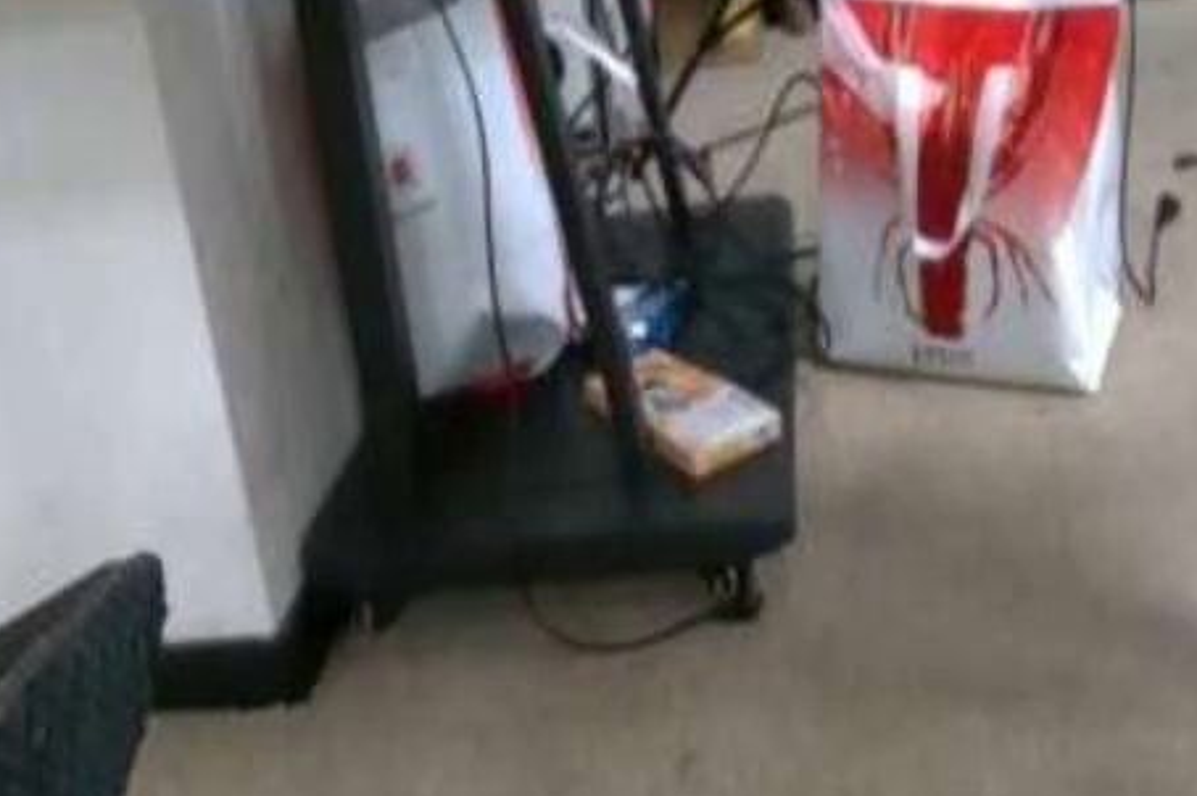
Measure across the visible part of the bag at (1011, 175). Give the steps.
Physical size ≈ 27.6 cm
Edge pixels: (824, 173), (1119, 177)
Size in pixels = √((1119 − 824)² + (177 − 173)²) = 295 px
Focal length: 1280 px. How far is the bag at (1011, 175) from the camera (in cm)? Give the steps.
Depth = focal length × physical size ÷ size in pixels = 1280 × 27.6 ÷ 295 = 119.8 cm
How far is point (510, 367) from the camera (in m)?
1.20
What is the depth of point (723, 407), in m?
1.09
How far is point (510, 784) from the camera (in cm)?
92.9
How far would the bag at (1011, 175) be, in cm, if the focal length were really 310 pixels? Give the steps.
Depth = focal length × physical size ÷ size in pixels = 310 × 27.6 ÷ 295 = 29.0 cm
